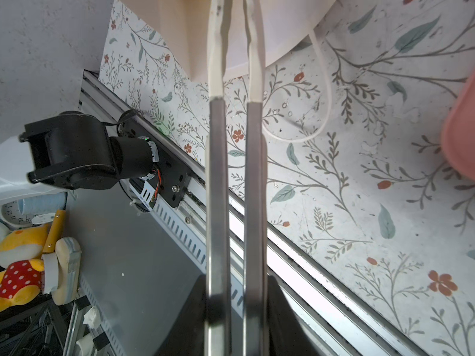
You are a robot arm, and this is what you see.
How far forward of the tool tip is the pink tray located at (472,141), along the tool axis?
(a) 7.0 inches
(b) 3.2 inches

b

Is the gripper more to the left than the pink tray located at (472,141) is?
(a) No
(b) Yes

b

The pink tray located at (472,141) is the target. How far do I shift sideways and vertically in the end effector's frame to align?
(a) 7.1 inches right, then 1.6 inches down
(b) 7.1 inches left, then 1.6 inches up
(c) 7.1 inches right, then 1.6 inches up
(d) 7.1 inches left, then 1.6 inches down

c

